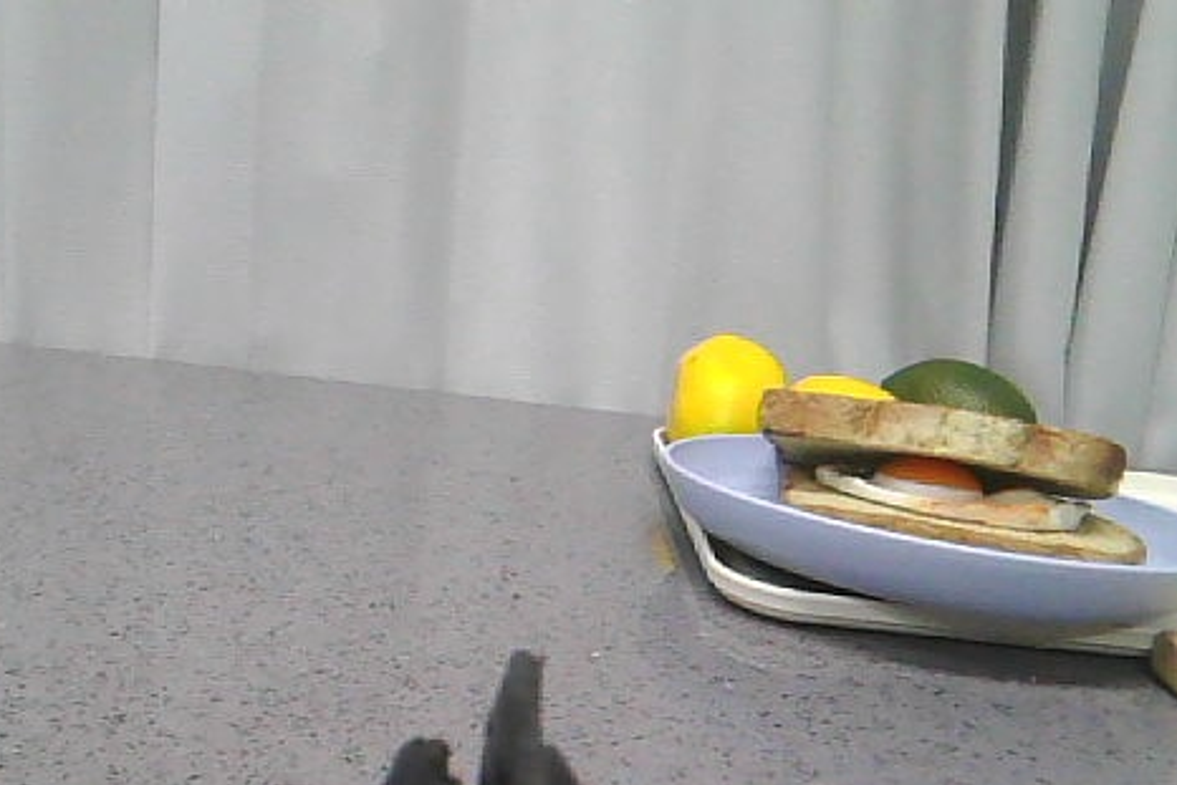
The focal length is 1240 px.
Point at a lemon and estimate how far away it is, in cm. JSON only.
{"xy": [728, 372], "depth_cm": 63.8}
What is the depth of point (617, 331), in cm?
77.5
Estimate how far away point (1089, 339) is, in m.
0.77
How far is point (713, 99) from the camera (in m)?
0.72
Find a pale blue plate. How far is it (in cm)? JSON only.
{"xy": [801, 548], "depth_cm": 44.1}
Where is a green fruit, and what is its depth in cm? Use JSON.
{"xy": [940, 379], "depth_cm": 65.4}
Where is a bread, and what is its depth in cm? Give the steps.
Location: (812, 427)
Endpoints: (763, 422), (1125, 463)
Span in the image = √((1125 − 763)² + (463 − 422)²) = 364 px
Real span ≈ 13.8 cm
Depth = focal length × real span / span in the image = 1240 × 13.8 / 364 = 47.0 cm
